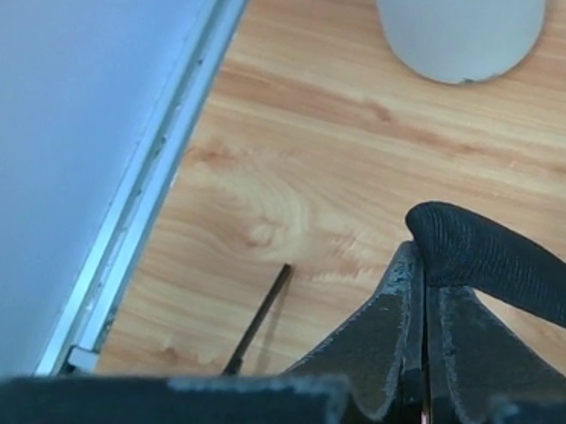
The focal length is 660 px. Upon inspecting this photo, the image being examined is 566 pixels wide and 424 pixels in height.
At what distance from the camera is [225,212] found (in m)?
0.410

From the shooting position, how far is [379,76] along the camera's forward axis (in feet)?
1.313

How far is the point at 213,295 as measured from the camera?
0.398 meters

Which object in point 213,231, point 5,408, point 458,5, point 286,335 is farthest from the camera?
point 213,231

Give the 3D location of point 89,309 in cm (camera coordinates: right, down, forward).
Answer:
(-11.8, 6.1, 45.6)

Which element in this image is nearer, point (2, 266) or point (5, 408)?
point (5, 408)

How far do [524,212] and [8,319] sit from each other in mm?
309

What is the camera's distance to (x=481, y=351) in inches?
3.31

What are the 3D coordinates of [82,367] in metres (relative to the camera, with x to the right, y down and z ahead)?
(-0.115, 0.092, 0.433)

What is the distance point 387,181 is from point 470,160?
1.99 inches

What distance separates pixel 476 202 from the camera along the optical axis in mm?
361

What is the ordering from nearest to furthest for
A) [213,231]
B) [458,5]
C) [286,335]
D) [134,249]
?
1. [458,5]
2. [286,335]
3. [213,231]
4. [134,249]

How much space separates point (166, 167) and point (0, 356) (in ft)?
0.478

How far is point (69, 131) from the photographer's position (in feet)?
1.406

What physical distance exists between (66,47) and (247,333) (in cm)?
19.4

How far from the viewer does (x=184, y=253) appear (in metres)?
0.411

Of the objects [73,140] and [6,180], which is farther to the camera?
[73,140]

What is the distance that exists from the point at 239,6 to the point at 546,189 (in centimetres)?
24.1

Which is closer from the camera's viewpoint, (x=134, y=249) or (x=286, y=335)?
(x=286, y=335)

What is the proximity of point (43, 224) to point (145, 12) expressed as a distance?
0.481 feet

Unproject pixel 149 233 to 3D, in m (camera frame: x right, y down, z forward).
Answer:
(-0.079, 0.013, 0.441)

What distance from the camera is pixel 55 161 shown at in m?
0.427

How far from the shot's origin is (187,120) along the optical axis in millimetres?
445
